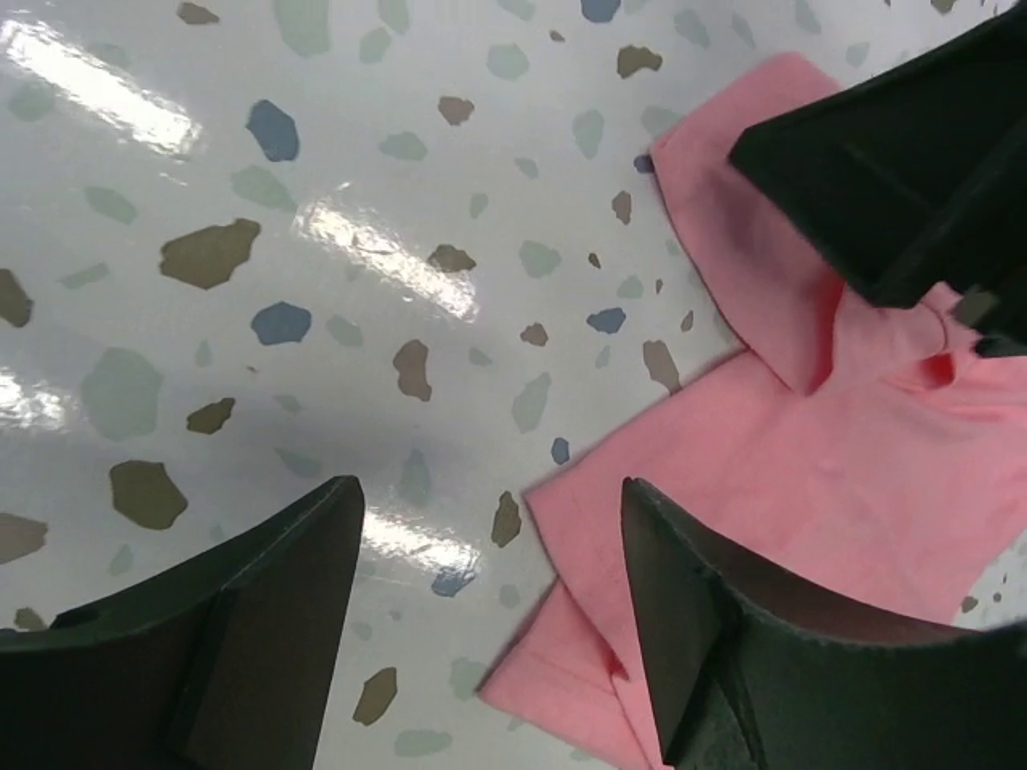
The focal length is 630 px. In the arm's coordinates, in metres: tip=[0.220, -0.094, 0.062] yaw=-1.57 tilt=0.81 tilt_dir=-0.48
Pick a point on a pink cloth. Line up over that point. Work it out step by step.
Pink cloth: at (854, 448)
Where the gripper would land: (419, 443)
Gap right in the picture ~ 0.211 m
Gap up in the picture ~ -0.023 m
Picture right, in the arm's axes = (cos(yaw), sin(yaw)) = (cos(-1.57), sin(-1.57)) = (0.001, -1.000)
Picture up, in the arm's axes = (-sin(yaw), cos(yaw)) = (1.000, 0.001)
Move = gap right * picture right + gap up * picture up = 0.211 * (0.001, -1.000) + (-0.023) * (1.000, 0.001) = (-0.023, -0.211) m
Target = tip + move = (0.220, -0.094) + (-0.023, -0.211) = (0.197, -0.305) m
Length of the move = sqrt((-0.023)**2 + (-0.211)**2) = 0.212 m
Lined up before the move (within 0.02 m)? 0.212 >= 0.02, so no
